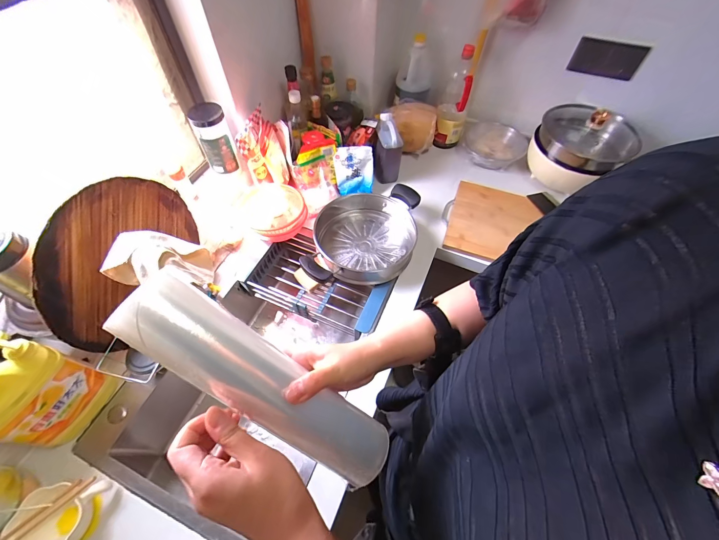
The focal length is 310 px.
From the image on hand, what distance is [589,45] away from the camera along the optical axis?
0.86m

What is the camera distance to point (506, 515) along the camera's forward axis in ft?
0.69

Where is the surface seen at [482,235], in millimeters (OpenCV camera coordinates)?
(343, -96, 859)

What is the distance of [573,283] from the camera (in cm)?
21.7

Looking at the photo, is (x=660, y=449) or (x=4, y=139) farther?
(x=4, y=139)

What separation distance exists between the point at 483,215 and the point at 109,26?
969mm

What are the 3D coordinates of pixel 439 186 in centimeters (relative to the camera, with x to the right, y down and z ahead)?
(26.4, -27.7, 102.1)

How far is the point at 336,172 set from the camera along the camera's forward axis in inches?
36.58

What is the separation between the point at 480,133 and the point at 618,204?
100.3 cm

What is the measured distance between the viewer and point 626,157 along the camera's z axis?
0.84 metres

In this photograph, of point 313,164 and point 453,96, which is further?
point 453,96

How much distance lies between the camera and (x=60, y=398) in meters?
0.54

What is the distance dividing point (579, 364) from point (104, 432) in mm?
806

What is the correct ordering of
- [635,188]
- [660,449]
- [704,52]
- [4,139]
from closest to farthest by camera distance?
[660,449], [635,188], [4,139], [704,52]

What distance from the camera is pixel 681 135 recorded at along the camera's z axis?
90.4 centimetres

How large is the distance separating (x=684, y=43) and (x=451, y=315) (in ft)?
3.30

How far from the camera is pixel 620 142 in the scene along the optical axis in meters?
0.92

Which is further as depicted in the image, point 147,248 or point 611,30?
point 611,30

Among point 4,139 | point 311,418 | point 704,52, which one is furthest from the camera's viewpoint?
point 704,52

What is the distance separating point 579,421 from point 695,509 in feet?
0.18

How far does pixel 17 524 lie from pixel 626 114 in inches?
63.99

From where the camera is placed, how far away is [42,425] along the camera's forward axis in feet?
1.73

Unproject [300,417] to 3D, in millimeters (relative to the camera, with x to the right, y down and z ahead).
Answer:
(-60, 149, 313)
